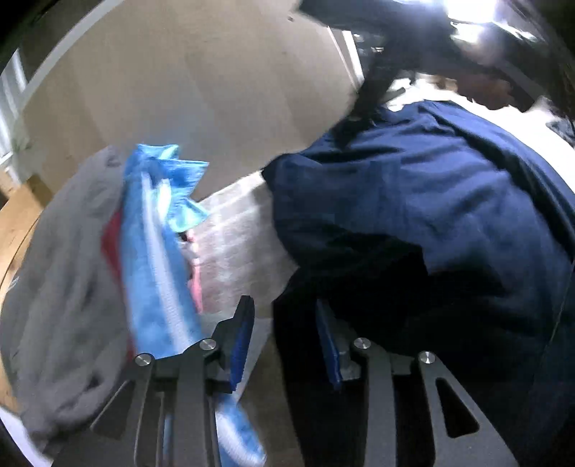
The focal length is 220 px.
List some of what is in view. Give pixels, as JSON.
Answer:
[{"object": "light blue garment", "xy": [158, 251]}, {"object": "grey garment", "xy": [64, 259]}]

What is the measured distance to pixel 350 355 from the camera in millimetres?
73

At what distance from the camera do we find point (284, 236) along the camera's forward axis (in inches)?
6.99

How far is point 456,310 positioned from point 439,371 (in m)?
0.062

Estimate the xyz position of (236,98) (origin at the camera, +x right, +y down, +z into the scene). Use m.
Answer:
(-0.069, -0.204, 0.259)

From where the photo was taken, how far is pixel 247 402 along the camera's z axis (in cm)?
10.5

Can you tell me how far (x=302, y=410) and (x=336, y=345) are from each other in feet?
0.177

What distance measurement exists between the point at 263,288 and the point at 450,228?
0.462 ft

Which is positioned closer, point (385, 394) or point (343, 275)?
point (385, 394)

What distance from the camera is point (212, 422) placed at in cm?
4.3

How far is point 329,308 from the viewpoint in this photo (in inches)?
4.13

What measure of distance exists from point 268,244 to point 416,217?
118mm

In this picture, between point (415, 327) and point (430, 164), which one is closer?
point (415, 327)

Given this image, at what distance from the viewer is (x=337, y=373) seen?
6.7 cm

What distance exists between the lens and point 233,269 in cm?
17.7

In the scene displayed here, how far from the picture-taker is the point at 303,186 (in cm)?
19.7

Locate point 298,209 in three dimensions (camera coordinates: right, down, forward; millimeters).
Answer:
(11, -27, 185)

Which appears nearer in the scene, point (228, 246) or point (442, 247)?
point (442, 247)
